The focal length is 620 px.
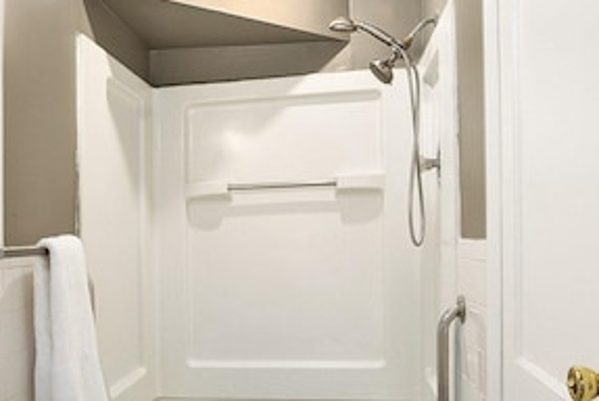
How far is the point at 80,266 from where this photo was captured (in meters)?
1.68

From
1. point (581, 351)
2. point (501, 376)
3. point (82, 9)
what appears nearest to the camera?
point (581, 351)

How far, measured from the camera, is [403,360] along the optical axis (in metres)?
2.71

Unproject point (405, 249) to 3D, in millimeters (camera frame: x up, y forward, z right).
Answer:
(-221, 2744, 439)

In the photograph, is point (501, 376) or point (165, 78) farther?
point (165, 78)

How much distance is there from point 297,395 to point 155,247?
0.94 m

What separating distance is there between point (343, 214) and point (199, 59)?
101 centimetres

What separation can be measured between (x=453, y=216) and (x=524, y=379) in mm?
806

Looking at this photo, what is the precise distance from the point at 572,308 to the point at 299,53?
2142 mm

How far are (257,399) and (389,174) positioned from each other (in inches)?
45.4

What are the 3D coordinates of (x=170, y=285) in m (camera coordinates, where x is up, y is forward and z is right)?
(-0.40, 2.81, -0.61)

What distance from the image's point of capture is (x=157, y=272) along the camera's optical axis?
281 centimetres

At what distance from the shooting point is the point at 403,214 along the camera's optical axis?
9.04 feet

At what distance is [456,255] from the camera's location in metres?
2.00

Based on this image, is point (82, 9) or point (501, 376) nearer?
point (501, 376)

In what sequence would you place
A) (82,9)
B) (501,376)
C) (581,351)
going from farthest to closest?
(82,9) → (501,376) → (581,351)

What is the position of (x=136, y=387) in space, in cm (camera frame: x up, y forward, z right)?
(-78, 242, -68)

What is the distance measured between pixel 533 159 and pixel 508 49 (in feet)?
0.95

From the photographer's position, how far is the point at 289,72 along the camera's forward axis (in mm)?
2979

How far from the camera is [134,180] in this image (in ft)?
8.72

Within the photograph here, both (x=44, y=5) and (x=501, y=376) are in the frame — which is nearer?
(x=501, y=376)

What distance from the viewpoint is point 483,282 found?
162cm

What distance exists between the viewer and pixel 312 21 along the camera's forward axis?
2757 mm
